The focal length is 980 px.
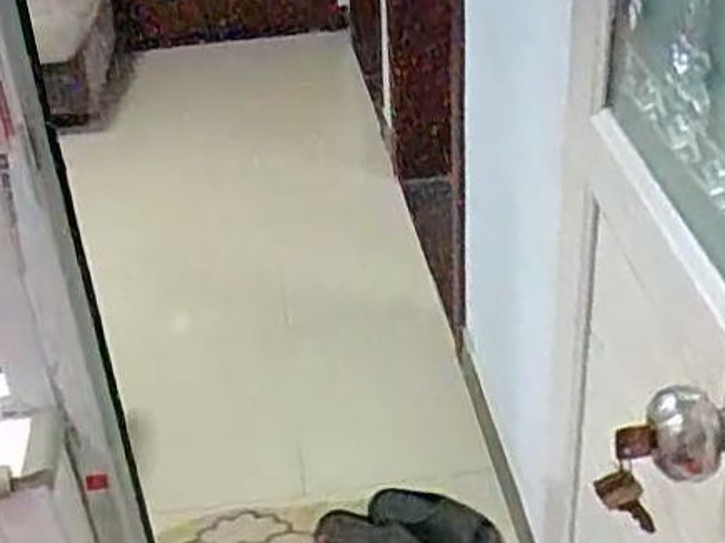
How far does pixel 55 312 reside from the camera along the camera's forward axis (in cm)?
110.3

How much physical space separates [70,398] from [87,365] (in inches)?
1.69

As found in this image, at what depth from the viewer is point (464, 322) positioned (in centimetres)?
145.0

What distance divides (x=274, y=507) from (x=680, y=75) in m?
1.364

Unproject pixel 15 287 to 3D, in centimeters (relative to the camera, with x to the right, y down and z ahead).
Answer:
(-38.3, 1.7, 108.0)

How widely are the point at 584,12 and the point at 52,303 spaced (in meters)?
0.649

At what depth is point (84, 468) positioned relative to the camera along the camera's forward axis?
116.5 cm

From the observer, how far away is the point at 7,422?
1.082 meters

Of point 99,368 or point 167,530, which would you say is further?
point 167,530

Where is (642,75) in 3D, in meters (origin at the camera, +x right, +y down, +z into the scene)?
(0.216, -0.151, 0.753)

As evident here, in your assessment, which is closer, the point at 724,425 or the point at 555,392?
the point at 724,425

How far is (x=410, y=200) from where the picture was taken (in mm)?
1285

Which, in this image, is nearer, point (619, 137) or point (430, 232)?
point (619, 137)

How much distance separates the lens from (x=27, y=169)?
97.5 cm

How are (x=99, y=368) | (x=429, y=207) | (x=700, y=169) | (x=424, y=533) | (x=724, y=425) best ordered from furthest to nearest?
(x=424, y=533) → (x=429, y=207) → (x=99, y=368) → (x=700, y=169) → (x=724, y=425)

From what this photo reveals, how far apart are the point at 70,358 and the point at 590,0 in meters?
0.695

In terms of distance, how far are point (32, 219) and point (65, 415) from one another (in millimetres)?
259

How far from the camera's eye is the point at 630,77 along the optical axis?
0.766 meters

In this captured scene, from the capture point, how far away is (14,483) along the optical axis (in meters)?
1.008

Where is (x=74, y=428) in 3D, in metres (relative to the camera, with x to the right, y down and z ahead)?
(-0.340, 0.186, 1.158)

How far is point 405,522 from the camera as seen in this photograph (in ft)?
5.875

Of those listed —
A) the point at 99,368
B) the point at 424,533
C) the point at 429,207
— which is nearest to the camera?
the point at 99,368

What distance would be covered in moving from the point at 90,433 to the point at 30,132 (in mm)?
402
